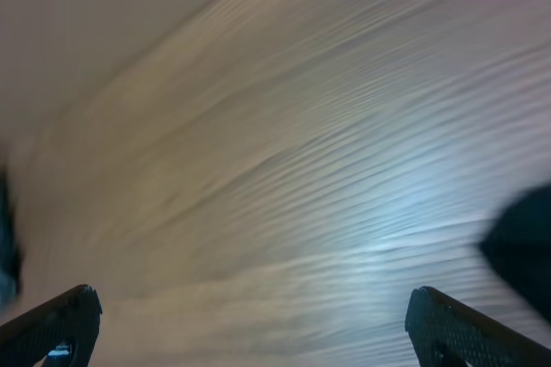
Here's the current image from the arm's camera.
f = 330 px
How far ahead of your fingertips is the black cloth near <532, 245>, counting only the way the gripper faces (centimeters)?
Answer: 13.6
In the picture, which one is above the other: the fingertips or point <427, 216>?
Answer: point <427, 216>
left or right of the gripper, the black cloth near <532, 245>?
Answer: right
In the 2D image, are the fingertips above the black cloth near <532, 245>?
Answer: no
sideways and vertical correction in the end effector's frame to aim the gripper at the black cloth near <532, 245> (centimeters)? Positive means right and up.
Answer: 21.0, -7.5
